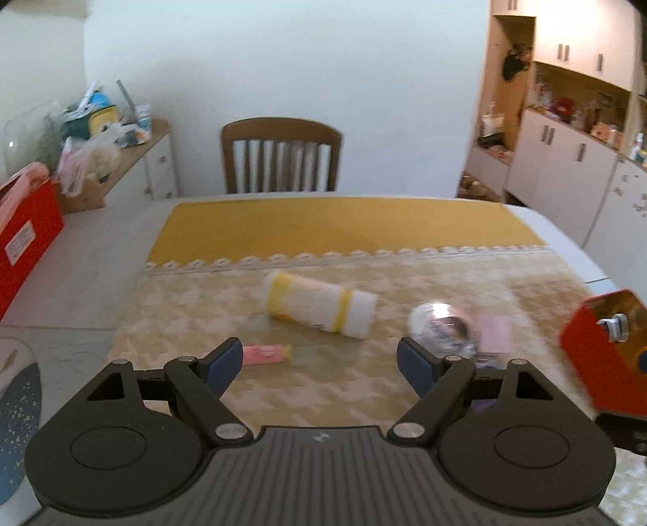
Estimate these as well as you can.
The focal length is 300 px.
| depth at point 226,163 | 105.8 centimetres |
| point 468,384 camera depth | 8.1 centimetres |
| point 269,334 vs point 515,176 closest | Point 269,334 |
| lens-to-point 426,124 distance | 112.1 centimetres |
